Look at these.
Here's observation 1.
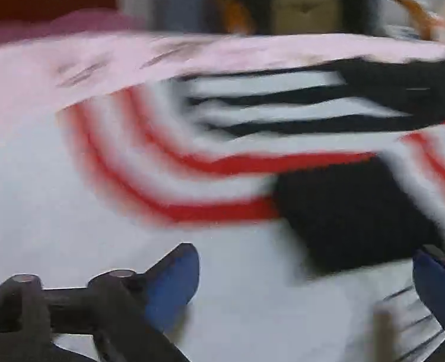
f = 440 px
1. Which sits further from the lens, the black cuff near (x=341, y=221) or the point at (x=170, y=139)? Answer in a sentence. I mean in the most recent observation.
I think the point at (x=170, y=139).
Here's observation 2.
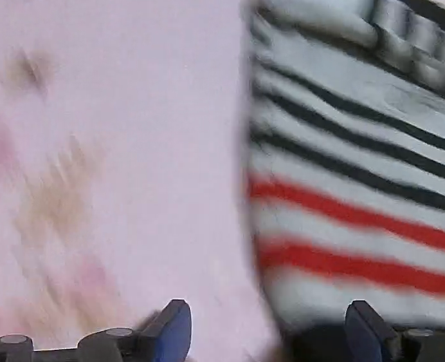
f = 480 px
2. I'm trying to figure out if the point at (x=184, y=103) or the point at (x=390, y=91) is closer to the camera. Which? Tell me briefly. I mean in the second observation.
The point at (x=184, y=103).
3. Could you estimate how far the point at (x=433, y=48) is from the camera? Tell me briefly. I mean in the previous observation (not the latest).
About 366 millimetres.
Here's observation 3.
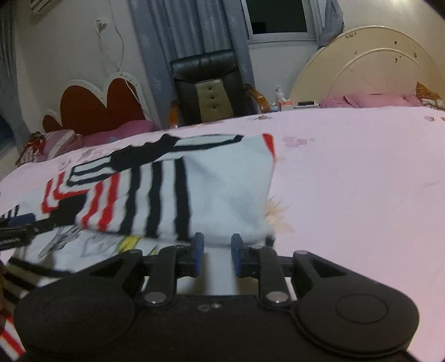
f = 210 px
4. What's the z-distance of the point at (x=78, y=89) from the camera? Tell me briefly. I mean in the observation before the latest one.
Roughly 228 millimetres.
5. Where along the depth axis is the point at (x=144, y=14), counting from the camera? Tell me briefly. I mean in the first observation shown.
Maybe 1517 millimetres.
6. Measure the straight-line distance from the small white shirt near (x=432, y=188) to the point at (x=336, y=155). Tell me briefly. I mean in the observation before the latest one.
Roughly 72 millimetres.
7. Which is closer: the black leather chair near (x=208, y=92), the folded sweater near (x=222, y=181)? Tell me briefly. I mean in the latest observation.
The folded sweater.
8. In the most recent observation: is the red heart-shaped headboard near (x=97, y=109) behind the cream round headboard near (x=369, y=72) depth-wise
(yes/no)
yes
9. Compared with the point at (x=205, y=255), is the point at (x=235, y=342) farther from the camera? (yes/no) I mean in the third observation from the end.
no
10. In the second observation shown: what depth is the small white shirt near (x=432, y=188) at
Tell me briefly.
Roughly 281 millimetres from the viewpoint.
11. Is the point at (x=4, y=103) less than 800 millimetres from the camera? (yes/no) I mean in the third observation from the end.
yes
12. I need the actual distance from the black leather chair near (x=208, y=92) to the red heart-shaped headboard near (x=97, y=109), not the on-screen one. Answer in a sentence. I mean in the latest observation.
It's about 1074 millimetres.
